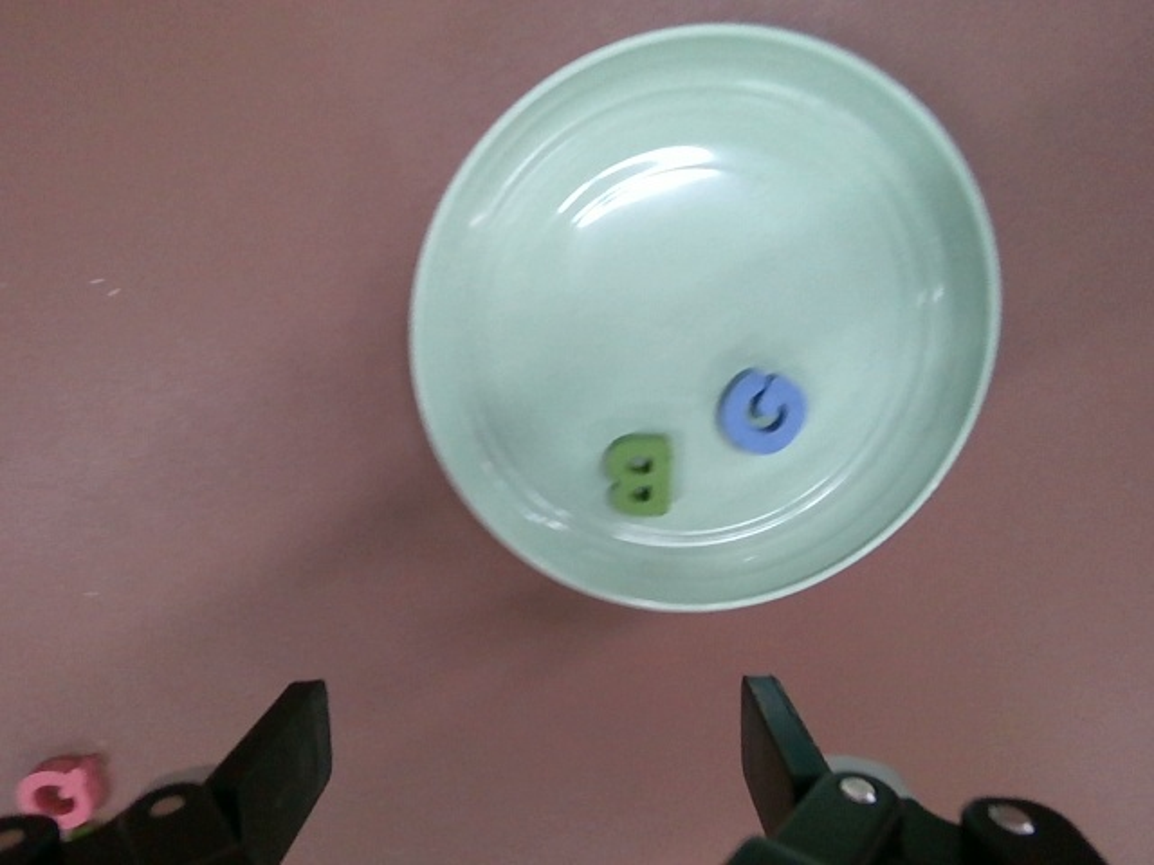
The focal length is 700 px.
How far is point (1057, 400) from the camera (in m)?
0.268
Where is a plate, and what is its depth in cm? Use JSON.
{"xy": [711, 206], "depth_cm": 24.3}
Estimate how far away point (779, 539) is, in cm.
27.3
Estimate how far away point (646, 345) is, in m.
0.257
